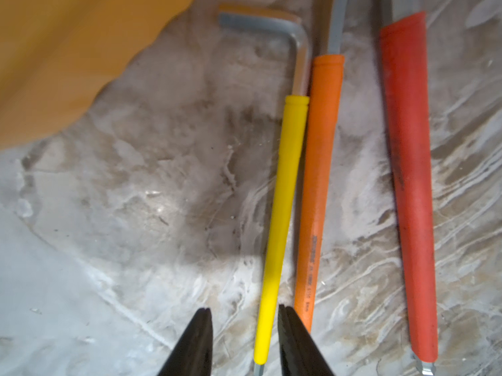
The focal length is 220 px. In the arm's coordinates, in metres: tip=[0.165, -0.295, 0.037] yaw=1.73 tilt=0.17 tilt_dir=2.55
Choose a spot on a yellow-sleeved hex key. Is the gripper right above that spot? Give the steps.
Yellow-sleeved hex key: pixel (279, 208)
Where the gripper would land: (241, 272)
Gap right in the image: about 0.017 m
Gap up in the image: about 0.038 m
Image right, in the arm's axes = (cos(yaw), sin(yaw)) = (cos(1.73), sin(1.73)) = (-0.159, 0.987)
Image up, in the arm's axes = (-sin(yaw), cos(yaw)) = (-0.987, -0.159)
Move = gap right * image right + gap up * image up = 0.017 * (-0.159, 0.987) + 0.038 * (-0.987, -0.159) = (-0.040, 0.011) m
Goal = tip + move = (0.165, -0.295) + (-0.040, 0.011) = (0.125, -0.284) m
Distance to move = sqrt((-0.040)^2 + 0.011^2) = 0.041 m
Lined up (within 0.02 m)? 0.041 >= 0.02, so no
